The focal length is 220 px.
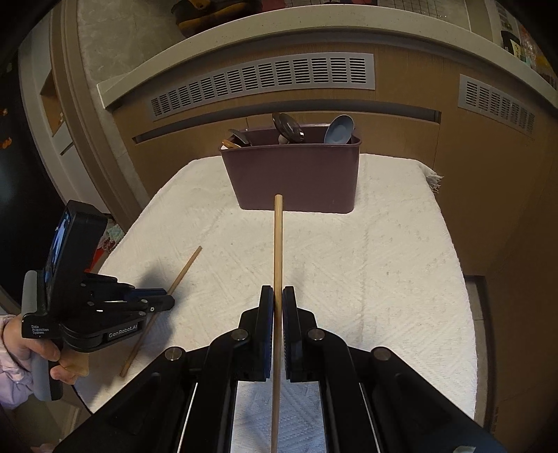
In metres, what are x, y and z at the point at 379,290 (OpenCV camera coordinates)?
(0.106, 0.056, 0.201)

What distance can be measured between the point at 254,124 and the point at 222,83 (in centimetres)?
12.9

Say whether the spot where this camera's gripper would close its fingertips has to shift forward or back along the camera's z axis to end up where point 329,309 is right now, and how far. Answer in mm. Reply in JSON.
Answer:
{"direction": "forward", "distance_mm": 69}

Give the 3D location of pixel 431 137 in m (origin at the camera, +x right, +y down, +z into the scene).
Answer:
(0.331, -0.214, 0.339)

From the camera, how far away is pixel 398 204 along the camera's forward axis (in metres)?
0.29

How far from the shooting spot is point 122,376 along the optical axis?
158 mm

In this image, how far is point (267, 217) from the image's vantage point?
0.31 meters

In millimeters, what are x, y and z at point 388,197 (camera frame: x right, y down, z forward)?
(176, -62, 305)

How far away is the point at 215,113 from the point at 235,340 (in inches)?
21.11

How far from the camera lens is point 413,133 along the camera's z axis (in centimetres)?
35.2

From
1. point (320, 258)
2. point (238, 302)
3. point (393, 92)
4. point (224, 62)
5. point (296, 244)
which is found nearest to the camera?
point (238, 302)

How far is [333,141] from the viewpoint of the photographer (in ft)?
0.92

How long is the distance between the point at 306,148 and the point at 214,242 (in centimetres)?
17.4

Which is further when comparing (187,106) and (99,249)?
(99,249)

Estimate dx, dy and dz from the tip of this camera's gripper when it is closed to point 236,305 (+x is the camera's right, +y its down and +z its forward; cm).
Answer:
(-4.4, 3.6, 8.9)

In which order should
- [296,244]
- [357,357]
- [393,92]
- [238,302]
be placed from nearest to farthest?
[357,357]
[238,302]
[296,244]
[393,92]

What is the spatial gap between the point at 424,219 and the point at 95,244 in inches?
14.65

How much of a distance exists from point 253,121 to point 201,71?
18.8 centimetres

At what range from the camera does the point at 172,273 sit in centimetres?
26.4

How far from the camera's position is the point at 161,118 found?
48.4 cm

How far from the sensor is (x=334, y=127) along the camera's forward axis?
0.27 m

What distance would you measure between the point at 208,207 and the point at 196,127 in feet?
0.95

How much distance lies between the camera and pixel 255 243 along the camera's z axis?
0.28 meters

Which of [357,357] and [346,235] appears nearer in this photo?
[357,357]

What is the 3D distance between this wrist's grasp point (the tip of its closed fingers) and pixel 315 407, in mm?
108

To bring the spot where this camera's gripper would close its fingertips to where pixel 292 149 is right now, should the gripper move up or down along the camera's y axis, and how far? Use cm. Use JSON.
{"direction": "up", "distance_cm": 14.1}

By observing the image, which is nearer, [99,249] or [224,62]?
[224,62]
